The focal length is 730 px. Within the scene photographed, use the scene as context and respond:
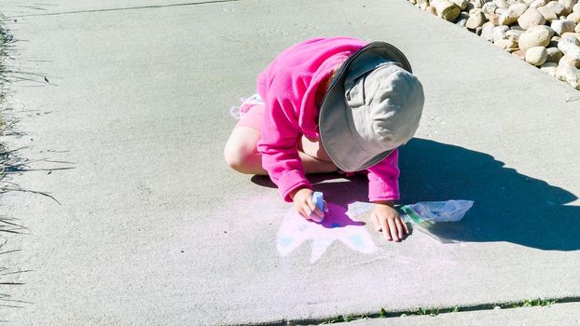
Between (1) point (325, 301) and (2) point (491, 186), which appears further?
(2) point (491, 186)

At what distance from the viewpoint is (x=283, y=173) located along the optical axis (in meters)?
2.85

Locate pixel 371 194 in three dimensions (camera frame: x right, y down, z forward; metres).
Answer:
(0.32, 0.12, 2.84)

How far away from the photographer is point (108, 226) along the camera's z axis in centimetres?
274

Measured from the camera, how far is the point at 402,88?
2400 millimetres

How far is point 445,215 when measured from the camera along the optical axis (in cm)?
282

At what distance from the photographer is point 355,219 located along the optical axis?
283 centimetres

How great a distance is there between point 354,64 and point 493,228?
0.82m

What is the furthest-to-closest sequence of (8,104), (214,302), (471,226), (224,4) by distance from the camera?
(224,4)
(8,104)
(471,226)
(214,302)

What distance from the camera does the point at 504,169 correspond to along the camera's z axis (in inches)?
124

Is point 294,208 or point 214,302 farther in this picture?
point 294,208

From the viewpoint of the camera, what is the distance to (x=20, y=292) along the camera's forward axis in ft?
7.80

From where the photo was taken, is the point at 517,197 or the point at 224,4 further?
the point at 224,4

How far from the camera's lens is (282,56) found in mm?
3145

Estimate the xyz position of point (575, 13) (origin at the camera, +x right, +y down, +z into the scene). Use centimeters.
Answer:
(183, -96, 466)

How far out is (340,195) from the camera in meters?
3.00

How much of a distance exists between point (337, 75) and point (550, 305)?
1.05m

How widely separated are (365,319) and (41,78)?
8.41ft

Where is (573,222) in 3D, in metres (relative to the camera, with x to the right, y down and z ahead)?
(1.09, 0.23, 2.78)

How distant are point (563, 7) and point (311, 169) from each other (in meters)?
2.52

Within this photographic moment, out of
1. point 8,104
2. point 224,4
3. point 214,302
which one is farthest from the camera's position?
point 224,4

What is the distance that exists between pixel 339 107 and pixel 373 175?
37 cm

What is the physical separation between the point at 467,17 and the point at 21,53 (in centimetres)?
294
